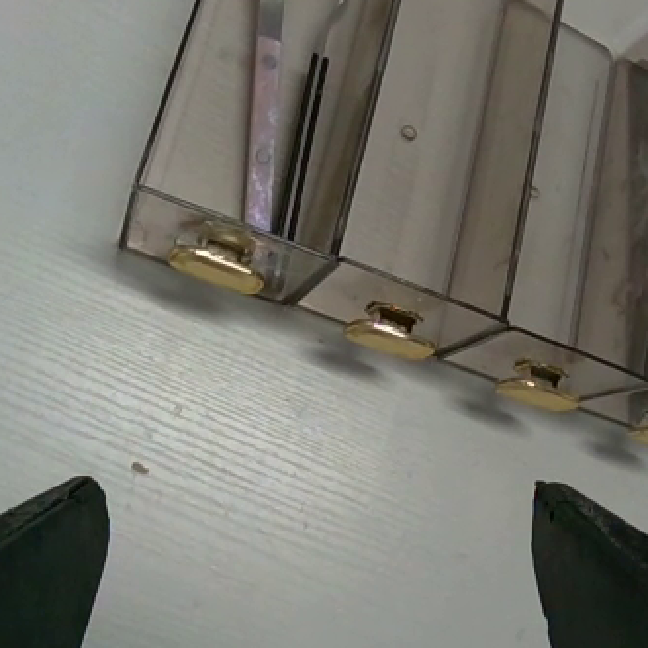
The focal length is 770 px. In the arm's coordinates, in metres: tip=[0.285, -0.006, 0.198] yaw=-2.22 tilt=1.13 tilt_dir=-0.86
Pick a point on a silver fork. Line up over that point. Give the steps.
Silver fork: at (265, 87)
Spot straight below the gripper: (151, 536)
Offset right in the picture ≈ 0.036 m
Offset up in the picture ≈ 0.206 m
Picture right, in the arm's axes = (cos(yaw), sin(yaw)) = (cos(-2.22), sin(-2.22)) = (-0.605, -0.797)
Picture up, in the arm's axes = (-sin(yaw), cos(yaw)) = (0.797, -0.605)
Move = offset right × picture right + offset up × picture up = 0.036 × (-0.605, -0.797) + 0.206 × (0.797, -0.605) = (0.142, -0.153) m
Goal = tip + move = (0.285, -0.006) + (0.142, -0.153) = (0.427, -0.159) m
Length of the move = √(0.142² + (-0.153)²) = 0.209 m
Lined up before the move (within 0.02 m)? 0.209 ≥ 0.02, so no
